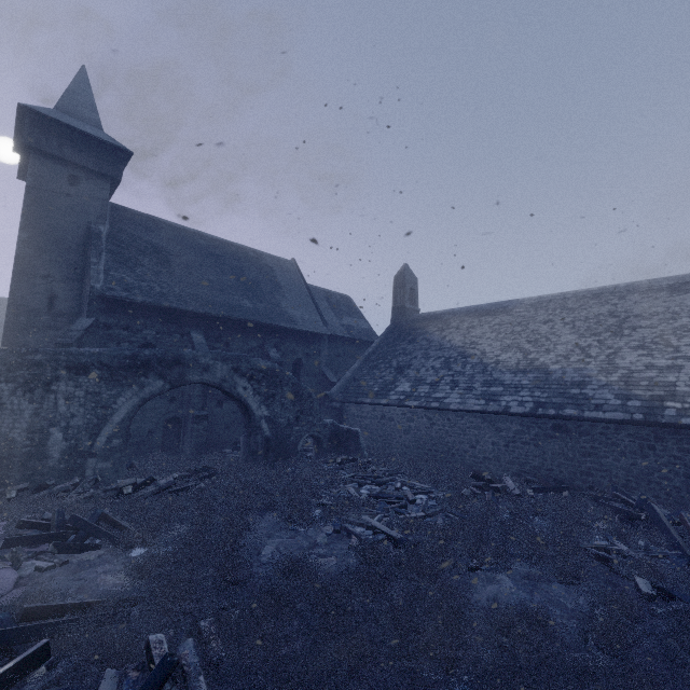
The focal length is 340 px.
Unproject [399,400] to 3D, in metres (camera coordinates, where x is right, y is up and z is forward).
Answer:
(2.82, -2.87, 17.86)

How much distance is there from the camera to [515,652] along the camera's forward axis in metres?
4.43

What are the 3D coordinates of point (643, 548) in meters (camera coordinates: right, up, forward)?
(6.85, -4.67, 7.93)

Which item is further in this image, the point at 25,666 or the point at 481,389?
the point at 481,389

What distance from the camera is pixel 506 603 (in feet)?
17.9

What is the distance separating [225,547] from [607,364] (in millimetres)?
14453

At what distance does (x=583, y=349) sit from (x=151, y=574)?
1640cm

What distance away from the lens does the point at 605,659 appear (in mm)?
4285

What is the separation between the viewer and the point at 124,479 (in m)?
11.5

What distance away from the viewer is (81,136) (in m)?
16.7

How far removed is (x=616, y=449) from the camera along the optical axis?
11.4 m

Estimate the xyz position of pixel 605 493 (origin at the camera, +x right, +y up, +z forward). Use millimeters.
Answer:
(8614, -4904, 11414)

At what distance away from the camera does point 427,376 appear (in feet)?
60.3

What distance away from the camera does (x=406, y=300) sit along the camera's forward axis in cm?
2544

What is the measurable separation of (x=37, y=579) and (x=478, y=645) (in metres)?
7.39

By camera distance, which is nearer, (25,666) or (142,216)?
(25,666)

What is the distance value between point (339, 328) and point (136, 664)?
72.6 ft

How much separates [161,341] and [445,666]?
1620 cm

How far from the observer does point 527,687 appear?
3.90 metres

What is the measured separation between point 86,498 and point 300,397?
27.8 feet

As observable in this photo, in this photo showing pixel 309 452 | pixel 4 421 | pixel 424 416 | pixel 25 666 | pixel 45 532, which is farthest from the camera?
pixel 309 452

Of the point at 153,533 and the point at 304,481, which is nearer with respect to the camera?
the point at 153,533

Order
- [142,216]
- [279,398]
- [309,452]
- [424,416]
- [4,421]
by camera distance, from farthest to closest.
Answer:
[142,216], [309,452], [424,416], [279,398], [4,421]
